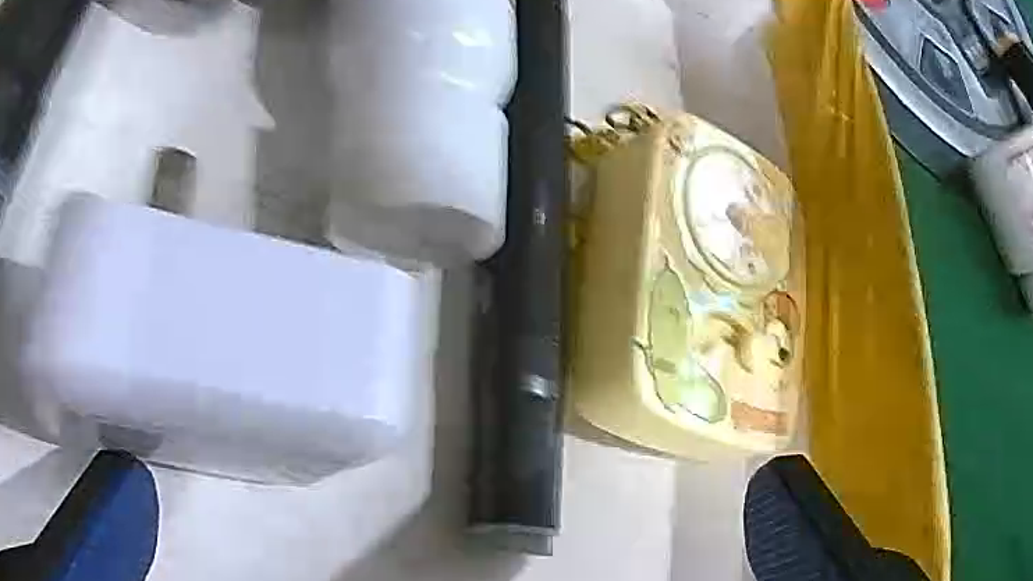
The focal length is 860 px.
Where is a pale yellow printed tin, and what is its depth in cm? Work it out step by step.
Location: (695, 291)
Opposite edges: (686, 113), (686, 457)
Apparent size = 457 - 113 = 344 px
True size ≈ 6.6 cm
Depth = focal length * true size / apparent size = 860 * 6.6 / 344 = 16.5 cm
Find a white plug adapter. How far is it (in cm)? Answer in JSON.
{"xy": [229, 347], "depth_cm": 9.8}
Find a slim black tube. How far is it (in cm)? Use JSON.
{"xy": [528, 215], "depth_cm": 15.5}
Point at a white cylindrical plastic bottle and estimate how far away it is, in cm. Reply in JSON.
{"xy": [430, 48], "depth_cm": 14.1}
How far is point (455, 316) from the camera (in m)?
0.154
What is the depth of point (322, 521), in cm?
13.0
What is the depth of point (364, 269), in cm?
10.9
